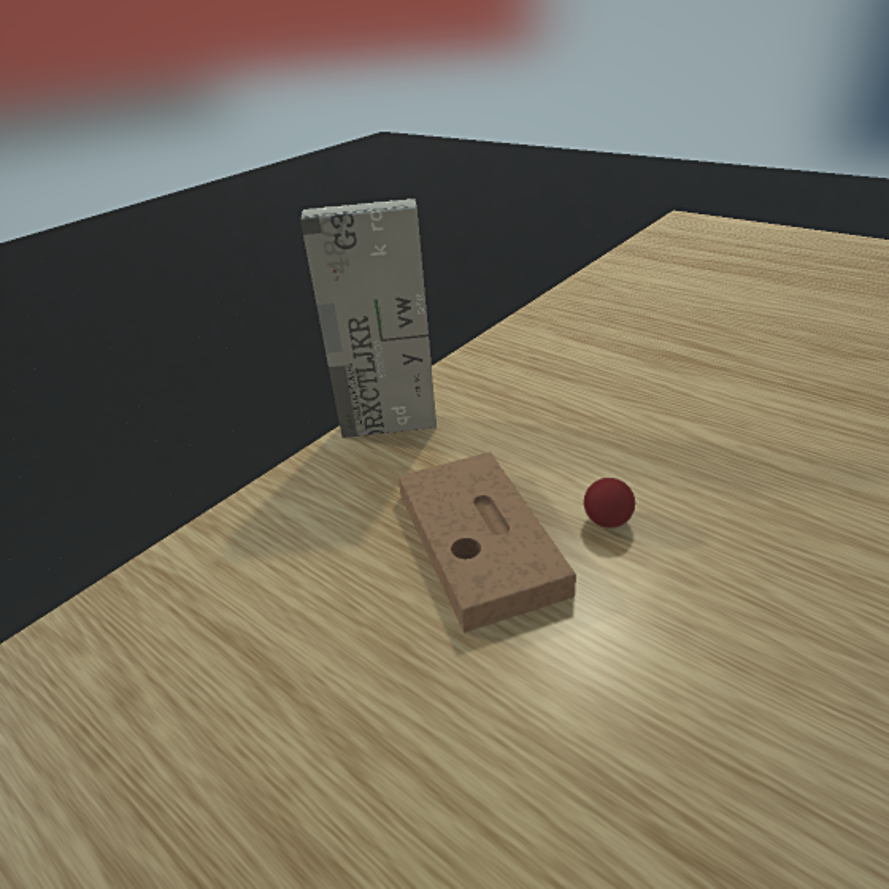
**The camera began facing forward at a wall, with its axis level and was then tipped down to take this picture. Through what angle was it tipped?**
Approx. 35 degrees

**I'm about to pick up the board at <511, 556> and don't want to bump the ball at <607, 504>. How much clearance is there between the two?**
Approx. 3.0 cm

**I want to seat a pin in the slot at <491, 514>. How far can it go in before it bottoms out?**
Approx. 0.4 cm

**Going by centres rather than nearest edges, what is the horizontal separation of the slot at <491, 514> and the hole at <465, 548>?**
Approx. 3.0 cm

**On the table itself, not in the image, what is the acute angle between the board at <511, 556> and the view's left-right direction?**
Approx. 71 degrees

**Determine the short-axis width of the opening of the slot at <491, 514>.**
Approx. 1.1 cm

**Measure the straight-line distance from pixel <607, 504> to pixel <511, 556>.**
Approx. 6.2 cm

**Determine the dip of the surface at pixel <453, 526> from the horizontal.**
Approx. 0 degrees

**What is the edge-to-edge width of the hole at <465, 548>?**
Approx. 1.6 cm

